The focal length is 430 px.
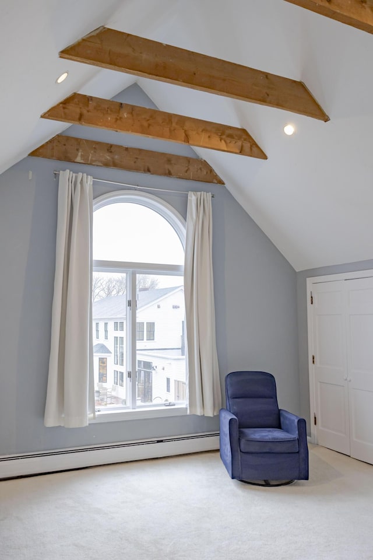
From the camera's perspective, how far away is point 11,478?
149 inches

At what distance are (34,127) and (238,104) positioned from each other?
1822mm

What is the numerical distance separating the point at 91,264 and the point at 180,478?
212cm

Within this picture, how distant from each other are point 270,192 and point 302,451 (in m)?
2.53

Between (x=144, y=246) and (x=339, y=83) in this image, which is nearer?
(x=339, y=83)

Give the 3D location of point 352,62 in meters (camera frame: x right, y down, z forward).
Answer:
(1.10, -1.44, 2.88)

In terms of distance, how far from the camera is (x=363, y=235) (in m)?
4.10

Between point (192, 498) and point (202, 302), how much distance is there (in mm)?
1938

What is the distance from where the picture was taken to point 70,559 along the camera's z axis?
99.7 inches

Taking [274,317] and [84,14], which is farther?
[274,317]

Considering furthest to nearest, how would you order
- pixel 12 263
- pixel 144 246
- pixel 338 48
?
1. pixel 144 246
2. pixel 12 263
3. pixel 338 48

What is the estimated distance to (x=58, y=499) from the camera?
3361 mm

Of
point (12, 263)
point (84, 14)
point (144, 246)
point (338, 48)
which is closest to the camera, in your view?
point (84, 14)

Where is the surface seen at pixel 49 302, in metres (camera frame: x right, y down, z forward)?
(-1.28, 0.21, 4.07)

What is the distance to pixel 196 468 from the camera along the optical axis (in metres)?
4.10

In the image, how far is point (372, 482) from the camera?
12.2 feet

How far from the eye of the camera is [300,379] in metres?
5.22

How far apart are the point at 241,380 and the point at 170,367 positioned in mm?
805

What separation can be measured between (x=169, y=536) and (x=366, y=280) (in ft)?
9.68

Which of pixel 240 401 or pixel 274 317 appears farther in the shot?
pixel 274 317

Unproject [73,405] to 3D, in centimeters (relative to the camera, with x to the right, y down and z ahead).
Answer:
(-102, 112, 390)

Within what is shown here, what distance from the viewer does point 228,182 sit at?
4977 millimetres

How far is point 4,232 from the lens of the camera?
395 cm
